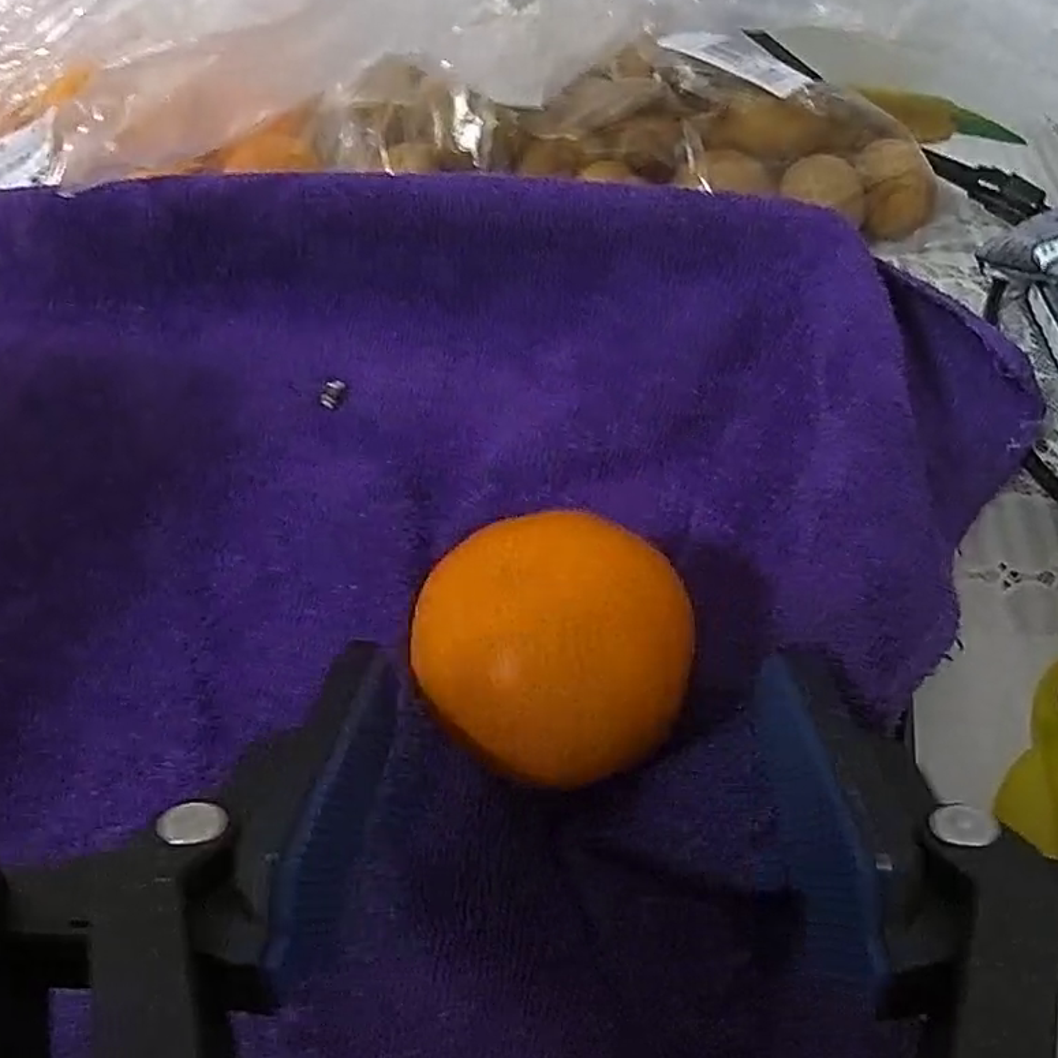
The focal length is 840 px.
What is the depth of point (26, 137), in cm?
20.3
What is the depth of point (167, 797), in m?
0.126
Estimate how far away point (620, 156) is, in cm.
19.0
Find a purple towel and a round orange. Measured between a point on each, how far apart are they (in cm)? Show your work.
Purple towel: at (94, 538), depth ~ 15.9 cm
Round orange: at (549, 636), depth ~ 10.9 cm
Offset in the image plane ~ 10.0 cm
Depth offset = 15.9 - 10.9 = 5.0 cm
Straight-line distance = sqrt(offset in the image plane**2 + depth offset**2) = sqrt(10.0**2 + 5.0**2) = 11.2 cm
